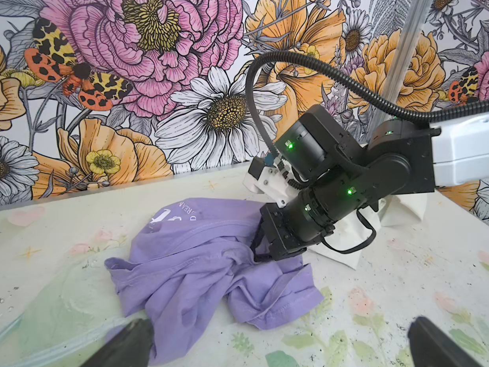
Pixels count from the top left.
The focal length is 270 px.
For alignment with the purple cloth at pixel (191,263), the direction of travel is left.
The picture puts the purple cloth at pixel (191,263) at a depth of 0.404 meters.
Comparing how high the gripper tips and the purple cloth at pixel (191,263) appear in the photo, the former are lower.
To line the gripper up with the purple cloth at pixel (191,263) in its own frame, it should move 0.132 meters left and 0.194 meters down.
